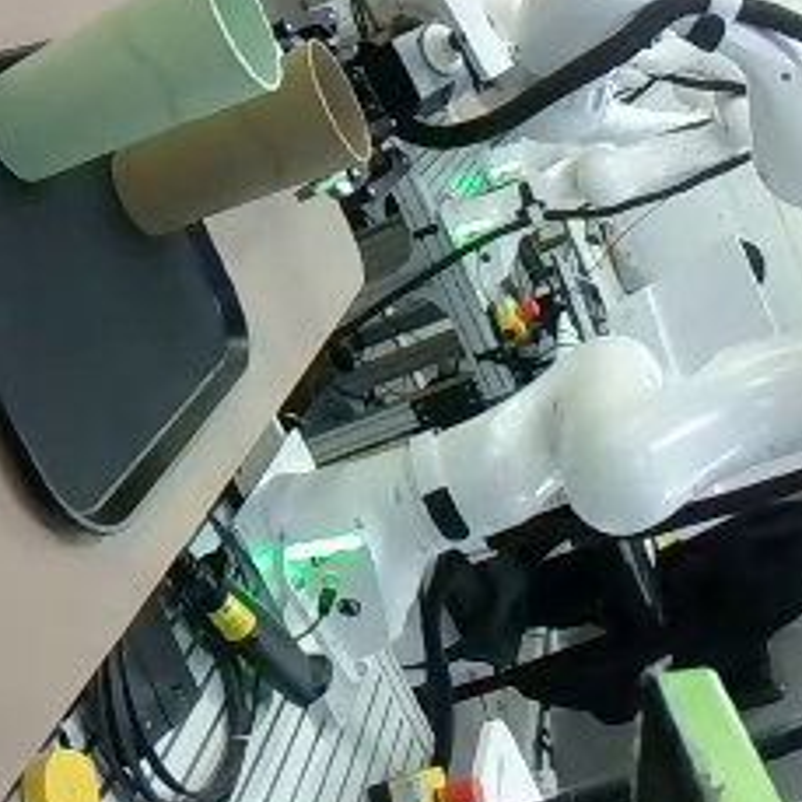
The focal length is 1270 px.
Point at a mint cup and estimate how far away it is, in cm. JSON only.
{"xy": [187, 50], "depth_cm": 64.6}
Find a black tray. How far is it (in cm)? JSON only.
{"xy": [96, 330], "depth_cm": 73.6}
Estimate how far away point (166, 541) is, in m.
0.715
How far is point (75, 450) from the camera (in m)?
0.664
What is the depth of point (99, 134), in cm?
68.5
